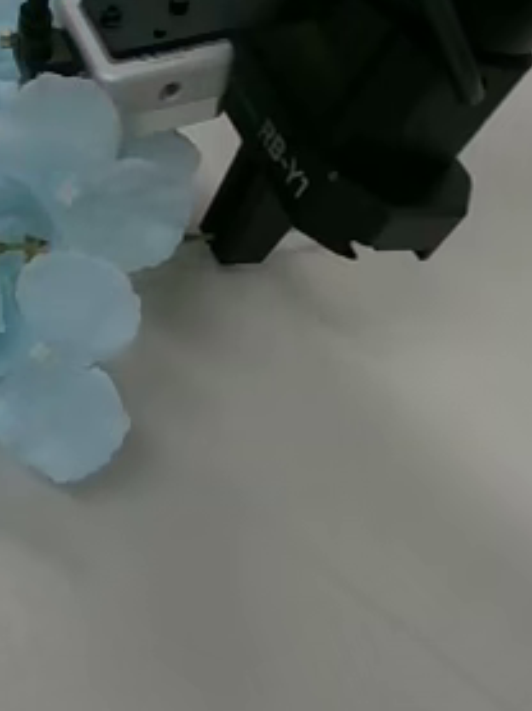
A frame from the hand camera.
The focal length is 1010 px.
| farther object (the surface at (x=331, y=658) | the surface at (x=500, y=446)) | the surface at (x=500, y=446) |
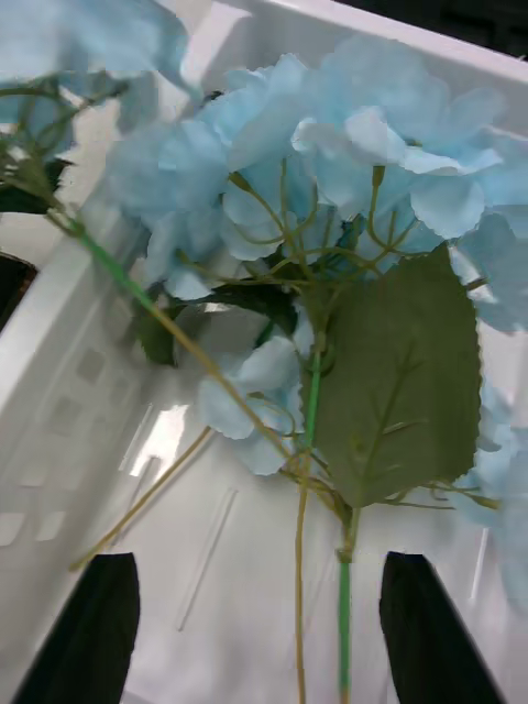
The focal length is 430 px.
| farther object (the surface at (x=253, y=461) | the surface at (x=235, y=316)) | the surface at (x=235, y=316) |
